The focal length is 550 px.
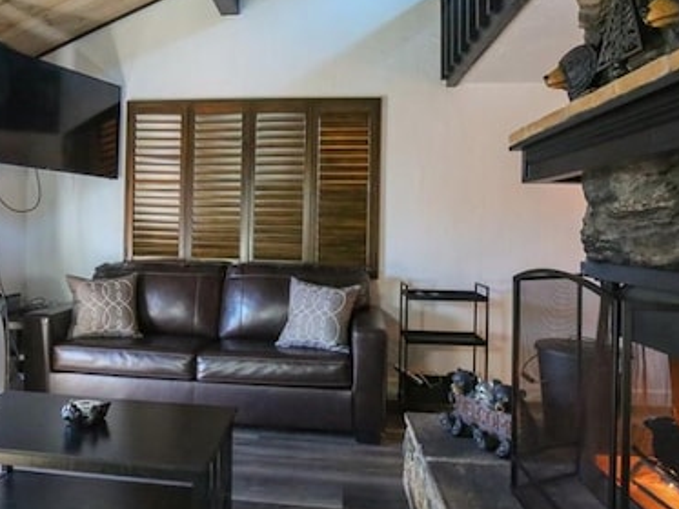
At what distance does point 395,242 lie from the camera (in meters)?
3.73

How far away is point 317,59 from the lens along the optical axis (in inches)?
144

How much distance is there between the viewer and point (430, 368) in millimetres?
3767

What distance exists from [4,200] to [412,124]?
2770 millimetres

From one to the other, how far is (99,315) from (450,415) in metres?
1.97

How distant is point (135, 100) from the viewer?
3.65 metres

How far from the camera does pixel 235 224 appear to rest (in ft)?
12.1

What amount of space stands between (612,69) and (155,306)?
2688 millimetres

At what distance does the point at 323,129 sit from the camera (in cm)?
367

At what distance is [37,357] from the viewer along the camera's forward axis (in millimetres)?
2855

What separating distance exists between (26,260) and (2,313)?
4.13 feet

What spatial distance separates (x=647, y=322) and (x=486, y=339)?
94.7 inches

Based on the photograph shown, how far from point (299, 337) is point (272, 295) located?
0.40 metres

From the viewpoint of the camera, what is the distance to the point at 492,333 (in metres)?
3.79

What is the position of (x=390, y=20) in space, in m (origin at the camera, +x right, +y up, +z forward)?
(0.31, 1.54, 3.67)

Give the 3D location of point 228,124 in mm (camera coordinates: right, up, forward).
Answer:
(-767, 889, 3661)

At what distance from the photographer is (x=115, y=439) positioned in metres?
1.70

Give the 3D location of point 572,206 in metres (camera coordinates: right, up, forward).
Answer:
(1.45, 0.32, 3.82)
